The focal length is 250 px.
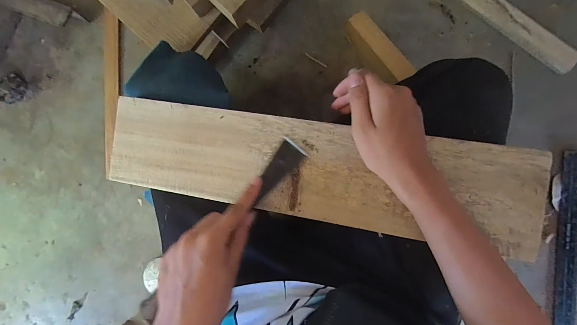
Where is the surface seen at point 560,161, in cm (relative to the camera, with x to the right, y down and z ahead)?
(56.6, -0.1, 53.0)

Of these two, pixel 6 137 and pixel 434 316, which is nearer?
pixel 434 316

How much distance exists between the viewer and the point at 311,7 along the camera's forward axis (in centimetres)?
56.4

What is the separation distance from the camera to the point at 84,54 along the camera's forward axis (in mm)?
601

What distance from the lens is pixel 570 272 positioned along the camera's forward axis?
0.538 metres

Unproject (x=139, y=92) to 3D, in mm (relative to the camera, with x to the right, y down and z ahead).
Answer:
(-225, -106, 385)

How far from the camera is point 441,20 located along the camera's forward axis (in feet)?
1.780

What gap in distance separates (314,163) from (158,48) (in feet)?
1.103

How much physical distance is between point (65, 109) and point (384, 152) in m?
0.727

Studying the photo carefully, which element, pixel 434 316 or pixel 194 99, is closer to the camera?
pixel 434 316

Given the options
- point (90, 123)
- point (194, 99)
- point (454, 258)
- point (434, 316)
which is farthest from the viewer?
point (90, 123)

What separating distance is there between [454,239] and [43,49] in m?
0.902

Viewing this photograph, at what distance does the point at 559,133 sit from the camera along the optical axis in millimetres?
532

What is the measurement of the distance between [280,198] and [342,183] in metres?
0.079

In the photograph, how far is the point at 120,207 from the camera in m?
0.615

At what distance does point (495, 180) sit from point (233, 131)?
308 mm

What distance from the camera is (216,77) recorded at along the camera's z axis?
43.9cm

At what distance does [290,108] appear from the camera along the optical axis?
573 millimetres

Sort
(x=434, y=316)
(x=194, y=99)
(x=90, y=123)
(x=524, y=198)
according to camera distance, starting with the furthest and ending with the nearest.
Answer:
(x=90, y=123), (x=194, y=99), (x=434, y=316), (x=524, y=198)

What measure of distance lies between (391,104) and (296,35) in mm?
401

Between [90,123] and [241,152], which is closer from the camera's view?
[241,152]

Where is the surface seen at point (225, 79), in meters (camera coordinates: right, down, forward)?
(-0.139, -0.184, 0.565)

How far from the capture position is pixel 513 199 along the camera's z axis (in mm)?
275
